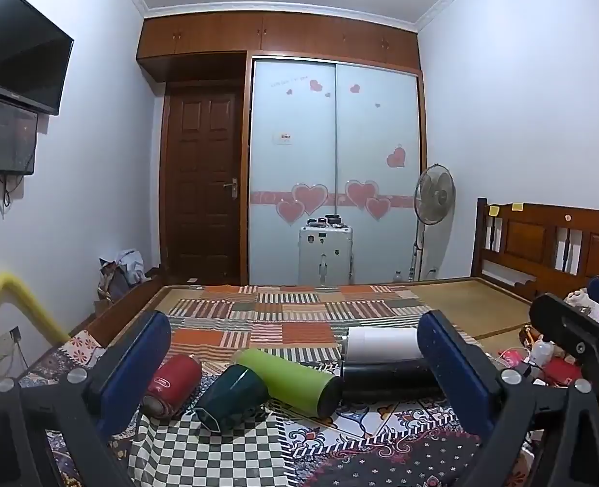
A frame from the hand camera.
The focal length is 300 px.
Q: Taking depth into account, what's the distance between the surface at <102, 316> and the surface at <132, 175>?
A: 6.1 feet.
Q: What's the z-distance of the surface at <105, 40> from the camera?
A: 4.4 feet.
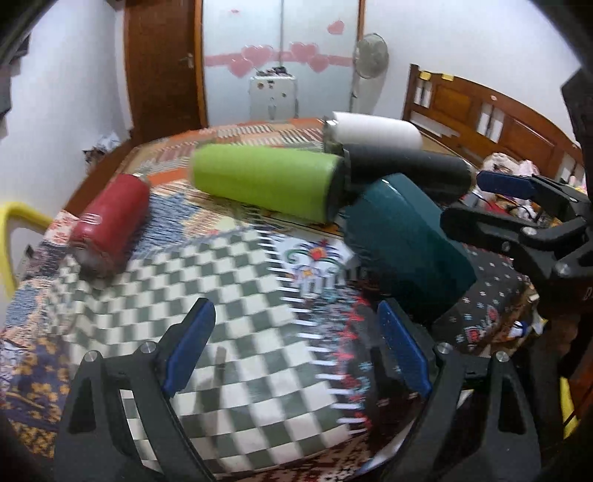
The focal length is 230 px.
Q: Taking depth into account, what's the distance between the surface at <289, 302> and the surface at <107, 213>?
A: 0.6 feet.
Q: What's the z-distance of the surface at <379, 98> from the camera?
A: 5.6 feet.
